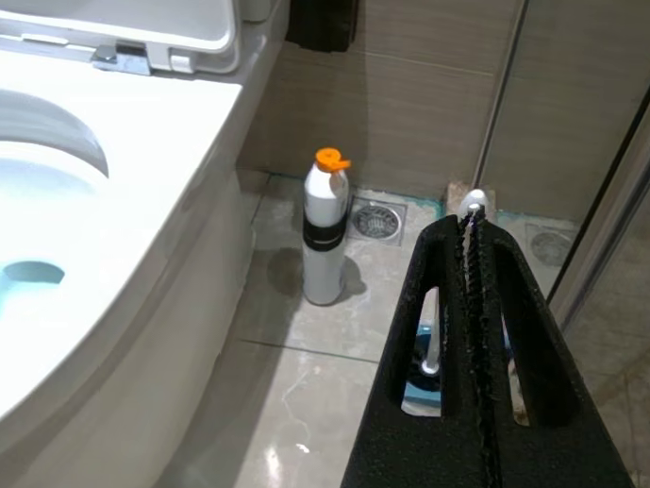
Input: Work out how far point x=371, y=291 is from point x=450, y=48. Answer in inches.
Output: 15.4
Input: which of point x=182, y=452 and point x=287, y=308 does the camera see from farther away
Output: point x=287, y=308
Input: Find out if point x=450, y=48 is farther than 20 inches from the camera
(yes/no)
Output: Yes.
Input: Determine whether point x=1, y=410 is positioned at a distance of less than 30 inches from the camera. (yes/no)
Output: Yes.
